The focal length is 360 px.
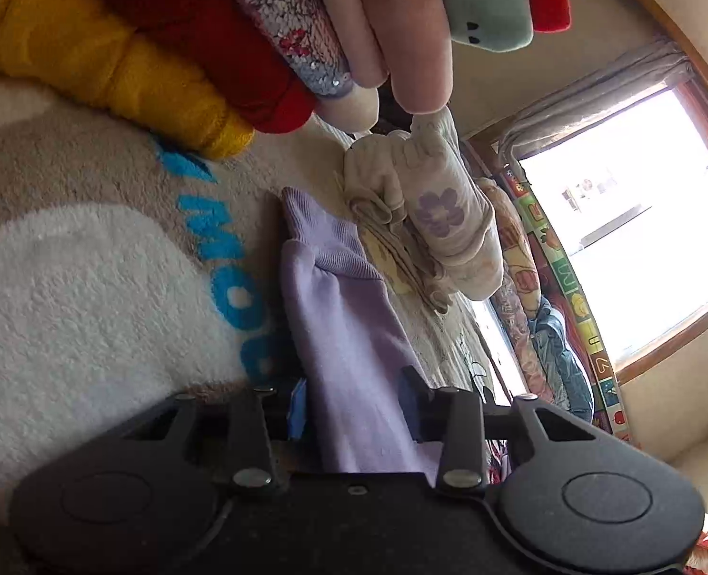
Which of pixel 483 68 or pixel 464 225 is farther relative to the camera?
pixel 483 68

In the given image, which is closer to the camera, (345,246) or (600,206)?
(345,246)

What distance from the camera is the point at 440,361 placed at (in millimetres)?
358

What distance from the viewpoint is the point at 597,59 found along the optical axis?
1.297 m

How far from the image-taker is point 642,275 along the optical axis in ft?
4.752

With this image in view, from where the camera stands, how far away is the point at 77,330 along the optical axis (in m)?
0.077

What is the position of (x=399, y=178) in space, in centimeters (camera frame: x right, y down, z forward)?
(4.6, -11.0, 34.7)

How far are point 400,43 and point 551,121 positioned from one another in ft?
5.674

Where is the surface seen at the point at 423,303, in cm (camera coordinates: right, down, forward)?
(7.9, 1.9, 40.4)

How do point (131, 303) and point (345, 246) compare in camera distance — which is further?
point (345, 246)

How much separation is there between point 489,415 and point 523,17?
5.79 inches

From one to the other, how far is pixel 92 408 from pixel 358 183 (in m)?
0.323

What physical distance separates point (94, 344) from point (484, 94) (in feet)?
6.601

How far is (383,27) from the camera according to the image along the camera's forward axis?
110mm

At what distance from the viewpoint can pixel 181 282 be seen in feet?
0.403

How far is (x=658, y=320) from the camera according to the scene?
4.654 feet

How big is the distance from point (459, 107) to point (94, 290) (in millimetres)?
1967

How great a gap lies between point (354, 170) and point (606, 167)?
1813mm

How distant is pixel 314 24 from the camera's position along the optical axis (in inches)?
4.18

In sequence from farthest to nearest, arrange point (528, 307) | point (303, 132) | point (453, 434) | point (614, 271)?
point (614, 271), point (528, 307), point (303, 132), point (453, 434)

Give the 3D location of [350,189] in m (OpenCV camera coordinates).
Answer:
(-0.004, -0.099, 0.350)

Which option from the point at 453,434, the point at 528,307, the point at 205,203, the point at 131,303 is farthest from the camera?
the point at 528,307

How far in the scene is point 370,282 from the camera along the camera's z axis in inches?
8.94
